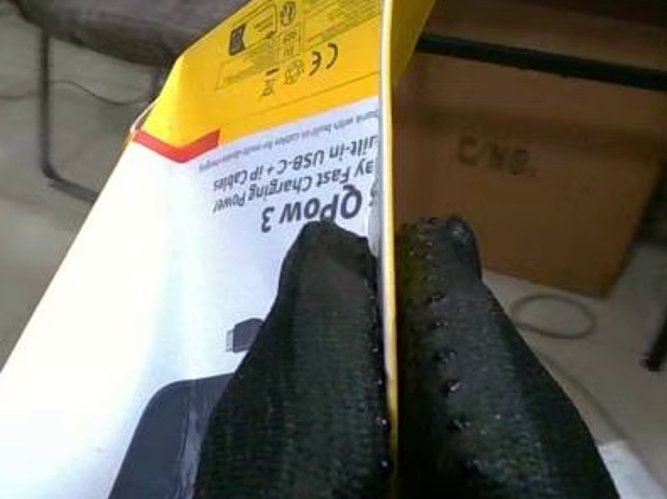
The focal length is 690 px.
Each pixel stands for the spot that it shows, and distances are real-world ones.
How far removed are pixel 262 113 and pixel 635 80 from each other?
88.2cm

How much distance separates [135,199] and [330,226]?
0.249 ft

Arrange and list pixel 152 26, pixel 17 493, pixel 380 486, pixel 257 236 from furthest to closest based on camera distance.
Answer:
pixel 152 26
pixel 257 236
pixel 17 493
pixel 380 486

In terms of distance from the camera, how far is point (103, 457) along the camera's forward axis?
120 mm

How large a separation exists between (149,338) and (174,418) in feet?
0.061

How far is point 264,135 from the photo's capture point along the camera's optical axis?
14.4cm

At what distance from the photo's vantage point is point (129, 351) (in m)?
0.133

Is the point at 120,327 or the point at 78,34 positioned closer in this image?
the point at 120,327

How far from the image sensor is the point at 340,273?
3.02 inches

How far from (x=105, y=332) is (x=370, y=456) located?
87 mm

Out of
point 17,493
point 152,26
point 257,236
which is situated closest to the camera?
point 17,493

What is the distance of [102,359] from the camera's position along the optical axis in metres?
0.130

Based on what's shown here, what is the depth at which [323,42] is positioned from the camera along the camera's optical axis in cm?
13.9

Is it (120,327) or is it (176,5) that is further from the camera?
(176,5)

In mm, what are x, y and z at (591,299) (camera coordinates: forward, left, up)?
(1236, -460, -87)

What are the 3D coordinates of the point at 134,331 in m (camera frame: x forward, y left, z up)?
(0.136, 0.039, -0.016)

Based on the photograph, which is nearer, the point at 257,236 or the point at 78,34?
the point at 257,236

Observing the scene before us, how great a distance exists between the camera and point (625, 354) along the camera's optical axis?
1.142m

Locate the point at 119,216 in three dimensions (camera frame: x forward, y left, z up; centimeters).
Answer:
(14.9, 4.7, 0.7)

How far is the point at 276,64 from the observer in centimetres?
15.0

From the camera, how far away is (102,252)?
14.3 centimetres

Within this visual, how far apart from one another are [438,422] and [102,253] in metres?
0.100
